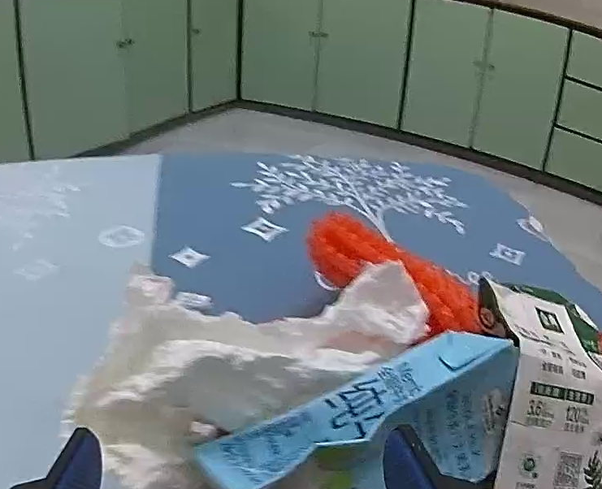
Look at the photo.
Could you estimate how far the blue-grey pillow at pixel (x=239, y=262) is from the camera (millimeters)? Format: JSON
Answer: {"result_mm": null}
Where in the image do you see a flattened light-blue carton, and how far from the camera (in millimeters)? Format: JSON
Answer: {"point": [324, 440], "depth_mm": 142}
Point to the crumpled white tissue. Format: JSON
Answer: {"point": [178, 391]}
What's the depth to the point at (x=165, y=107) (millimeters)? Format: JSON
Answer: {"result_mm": 2180}
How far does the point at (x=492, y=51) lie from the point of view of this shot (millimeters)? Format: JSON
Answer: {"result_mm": 1980}
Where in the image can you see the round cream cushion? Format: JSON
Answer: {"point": null}
